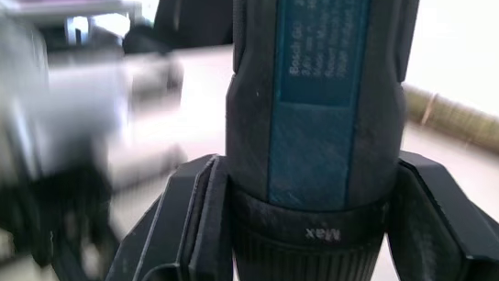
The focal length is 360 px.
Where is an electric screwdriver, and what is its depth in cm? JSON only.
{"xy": [327, 3], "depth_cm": 6.0}
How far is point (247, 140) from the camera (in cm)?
7.2
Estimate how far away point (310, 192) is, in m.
0.070
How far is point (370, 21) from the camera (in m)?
0.061
